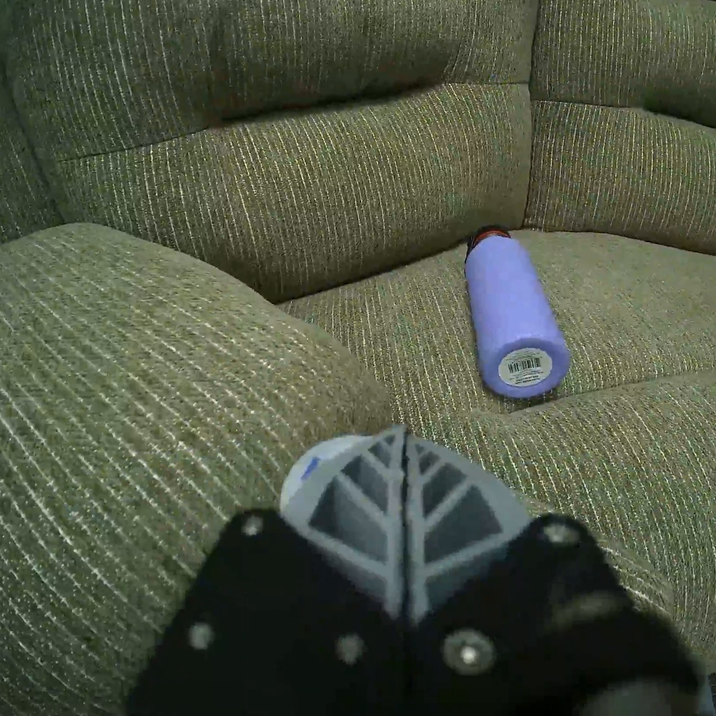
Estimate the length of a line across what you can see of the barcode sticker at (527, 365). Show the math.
Physical size ≈ 4.4 cm
Endpoints: (499, 374), (551, 359)
Apparent size = √((551 - 499)² + (374 - 359)²) = 54 px
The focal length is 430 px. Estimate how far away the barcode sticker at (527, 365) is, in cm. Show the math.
Depth = focal length × physical size / apparent size = 430 × 4.4 / 54 = 35.0 cm
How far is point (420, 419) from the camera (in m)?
0.35
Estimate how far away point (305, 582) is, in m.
0.07
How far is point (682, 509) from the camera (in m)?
0.30
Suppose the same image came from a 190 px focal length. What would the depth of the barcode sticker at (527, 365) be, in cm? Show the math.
Depth = focal length × physical size / apparent size = 190 × 4.4 / 54 = 15.5 cm
